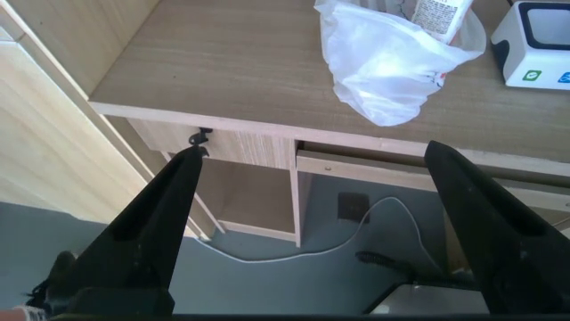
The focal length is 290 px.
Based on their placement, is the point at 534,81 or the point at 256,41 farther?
the point at 256,41

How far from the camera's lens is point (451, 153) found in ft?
0.363

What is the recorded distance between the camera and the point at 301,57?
0.468 meters

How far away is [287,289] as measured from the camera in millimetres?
948

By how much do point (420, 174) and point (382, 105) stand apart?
0.164 meters

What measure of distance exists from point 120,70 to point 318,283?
2.684 ft

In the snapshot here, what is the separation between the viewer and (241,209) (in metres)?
0.968

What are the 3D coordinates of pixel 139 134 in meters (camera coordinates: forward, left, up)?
(0.526, 0.268, 0.056)

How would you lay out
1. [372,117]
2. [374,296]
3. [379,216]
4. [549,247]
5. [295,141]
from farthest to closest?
1. [379,216]
2. [374,296]
3. [295,141]
4. [372,117]
5. [549,247]

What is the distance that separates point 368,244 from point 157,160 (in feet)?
2.412

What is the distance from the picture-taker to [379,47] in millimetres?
327

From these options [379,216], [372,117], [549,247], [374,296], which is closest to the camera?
[549,247]

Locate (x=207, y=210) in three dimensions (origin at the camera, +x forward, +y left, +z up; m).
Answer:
(0.869, 0.237, -0.137)

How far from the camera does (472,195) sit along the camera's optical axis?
0.094 metres

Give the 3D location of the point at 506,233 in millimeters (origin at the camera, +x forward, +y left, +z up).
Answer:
(80, -61, -19)

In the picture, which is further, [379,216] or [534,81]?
[379,216]

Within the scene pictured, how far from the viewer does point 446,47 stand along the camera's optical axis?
1.080 ft

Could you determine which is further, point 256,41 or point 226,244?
point 226,244

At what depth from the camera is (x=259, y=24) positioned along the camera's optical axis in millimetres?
510

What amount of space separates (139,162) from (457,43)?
1.958 feet

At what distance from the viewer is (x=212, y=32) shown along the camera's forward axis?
1.651 feet

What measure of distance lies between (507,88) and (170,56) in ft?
1.672

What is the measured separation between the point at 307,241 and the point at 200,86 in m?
0.725
